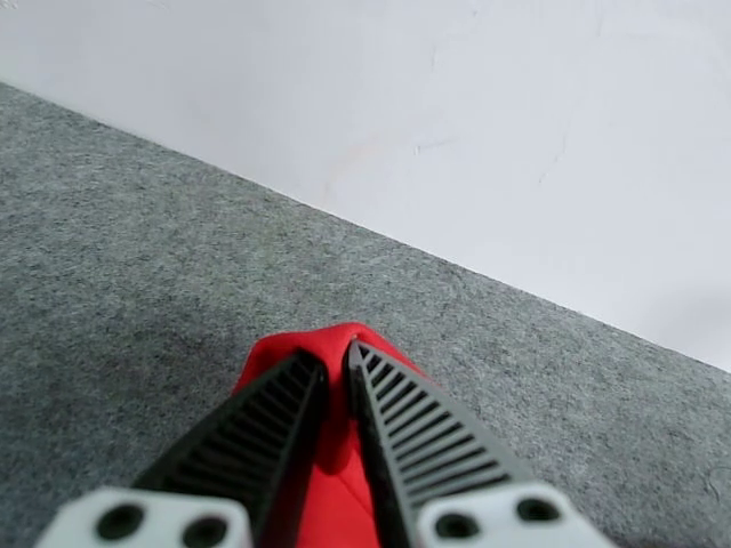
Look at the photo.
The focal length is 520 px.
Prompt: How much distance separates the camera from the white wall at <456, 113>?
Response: 30.8 cm

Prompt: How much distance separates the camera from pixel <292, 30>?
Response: 30.4 cm

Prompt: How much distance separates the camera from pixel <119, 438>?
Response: 20.3 cm

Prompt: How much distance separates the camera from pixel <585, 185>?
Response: 31.5 cm

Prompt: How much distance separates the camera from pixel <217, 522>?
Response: 7.1 cm

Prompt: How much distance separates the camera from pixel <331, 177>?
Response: 33.8 cm

